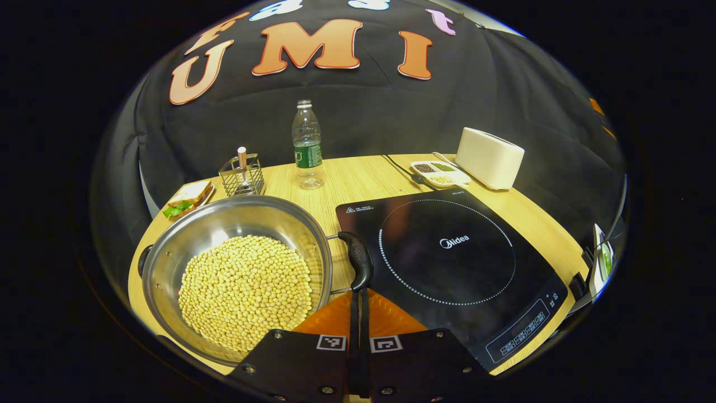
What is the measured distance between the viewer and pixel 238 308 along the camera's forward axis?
14.0 cm

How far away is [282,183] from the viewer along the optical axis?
1.431 feet

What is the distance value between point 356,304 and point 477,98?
3.375 feet

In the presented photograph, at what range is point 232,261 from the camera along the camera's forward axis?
195 millimetres

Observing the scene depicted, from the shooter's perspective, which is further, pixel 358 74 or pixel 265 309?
pixel 358 74

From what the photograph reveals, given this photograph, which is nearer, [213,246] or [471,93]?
[213,246]

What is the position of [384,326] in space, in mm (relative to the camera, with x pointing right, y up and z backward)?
(15, -79, -79)

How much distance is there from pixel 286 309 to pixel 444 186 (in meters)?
0.43

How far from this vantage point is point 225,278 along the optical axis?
0.17 metres

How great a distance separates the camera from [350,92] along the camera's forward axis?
50.6 cm

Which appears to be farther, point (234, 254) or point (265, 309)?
point (234, 254)

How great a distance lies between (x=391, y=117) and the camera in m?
0.60

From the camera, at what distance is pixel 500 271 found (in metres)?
0.15

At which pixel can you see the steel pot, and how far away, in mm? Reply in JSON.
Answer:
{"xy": [235, 274], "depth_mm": 179}

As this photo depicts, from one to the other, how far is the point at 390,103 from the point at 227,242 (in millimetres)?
685

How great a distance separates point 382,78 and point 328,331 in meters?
0.74

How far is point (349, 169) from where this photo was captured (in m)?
0.51

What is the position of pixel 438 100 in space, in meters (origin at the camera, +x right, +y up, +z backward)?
(0.346, 0.505, -0.582)
